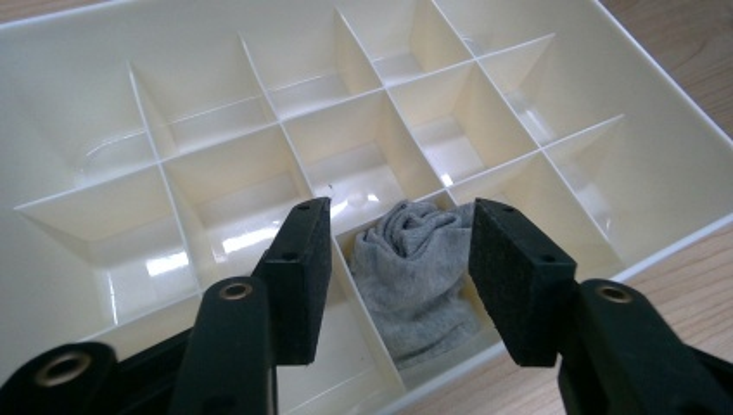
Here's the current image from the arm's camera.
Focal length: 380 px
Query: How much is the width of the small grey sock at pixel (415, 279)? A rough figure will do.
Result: about 2 in
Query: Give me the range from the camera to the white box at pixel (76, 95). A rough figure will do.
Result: about 7 in
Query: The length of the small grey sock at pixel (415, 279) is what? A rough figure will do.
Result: about 3 in
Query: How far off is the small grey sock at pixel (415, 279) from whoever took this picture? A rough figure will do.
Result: about 6 in
